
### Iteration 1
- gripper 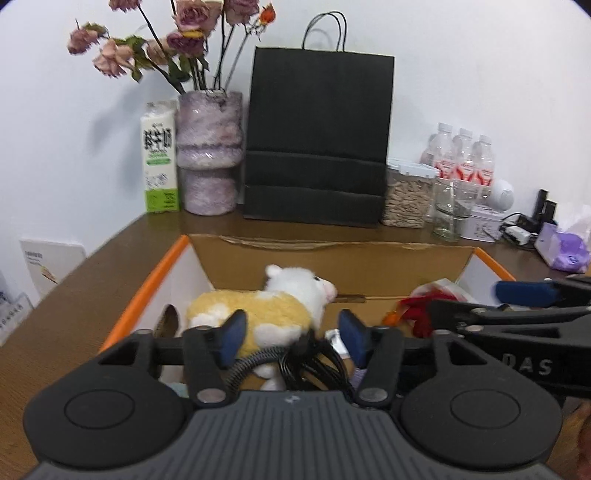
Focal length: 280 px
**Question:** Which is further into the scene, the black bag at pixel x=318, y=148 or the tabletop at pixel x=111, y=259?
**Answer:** Looks like the black bag.


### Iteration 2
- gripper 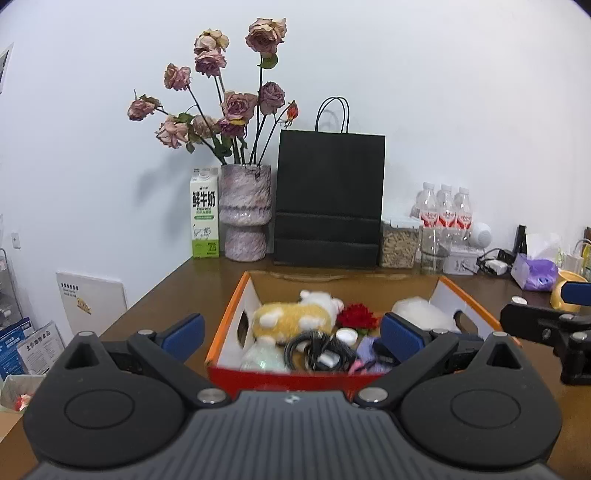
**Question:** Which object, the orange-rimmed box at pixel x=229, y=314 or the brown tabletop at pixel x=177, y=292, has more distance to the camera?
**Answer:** The brown tabletop is farther.

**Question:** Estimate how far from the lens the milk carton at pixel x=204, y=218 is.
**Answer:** 682 millimeters, roughly.

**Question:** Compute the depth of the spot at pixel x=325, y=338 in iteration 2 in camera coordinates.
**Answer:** 307 millimeters.

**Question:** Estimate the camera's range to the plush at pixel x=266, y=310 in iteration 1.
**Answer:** Roughly 190 millimeters from the viewpoint.

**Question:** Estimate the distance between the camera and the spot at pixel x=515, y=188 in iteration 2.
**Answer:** I'd estimate 689 millimeters.

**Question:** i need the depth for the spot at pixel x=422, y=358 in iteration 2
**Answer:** Estimated at 75 millimeters.

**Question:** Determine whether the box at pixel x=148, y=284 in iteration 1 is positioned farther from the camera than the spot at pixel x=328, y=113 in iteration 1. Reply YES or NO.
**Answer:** NO

